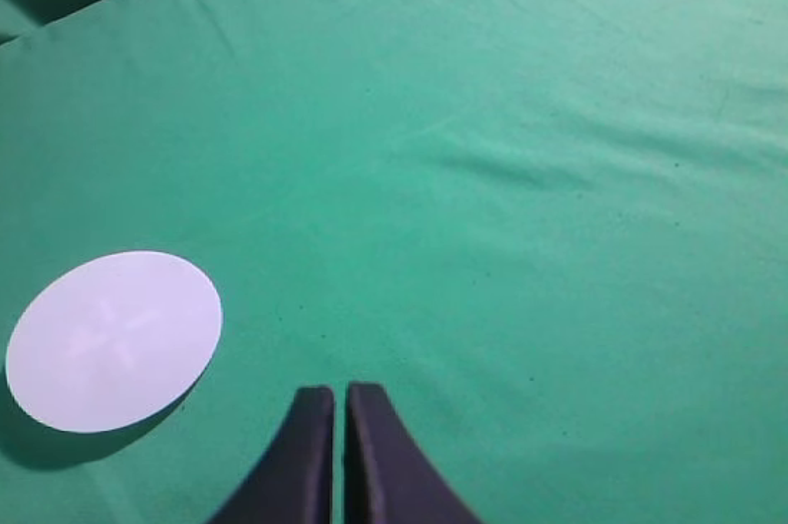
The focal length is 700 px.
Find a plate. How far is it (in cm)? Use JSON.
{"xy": [112, 342], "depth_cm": 38.7}
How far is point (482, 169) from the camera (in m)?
0.411
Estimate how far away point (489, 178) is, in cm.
40.6
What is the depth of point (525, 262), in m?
0.363
